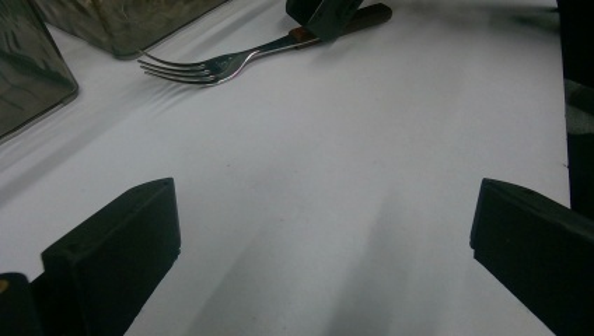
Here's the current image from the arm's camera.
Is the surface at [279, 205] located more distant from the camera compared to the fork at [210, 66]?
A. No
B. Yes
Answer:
A
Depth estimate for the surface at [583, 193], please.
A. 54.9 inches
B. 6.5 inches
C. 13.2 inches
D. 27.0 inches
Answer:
B
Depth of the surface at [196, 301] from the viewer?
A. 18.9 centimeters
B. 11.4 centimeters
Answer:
B
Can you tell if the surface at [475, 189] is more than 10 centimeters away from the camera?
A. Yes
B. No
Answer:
A
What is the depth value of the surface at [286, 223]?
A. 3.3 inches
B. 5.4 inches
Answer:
B
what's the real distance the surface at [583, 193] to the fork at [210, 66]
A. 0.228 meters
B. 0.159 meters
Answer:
A
